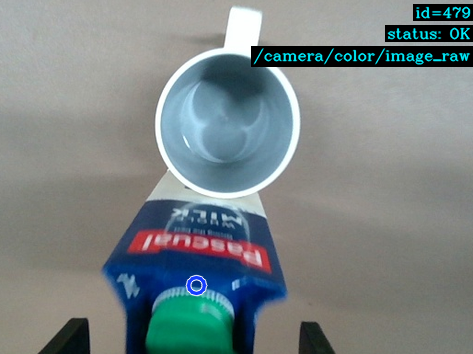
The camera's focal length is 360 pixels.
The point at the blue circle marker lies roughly 0.04 m from the fingertips.
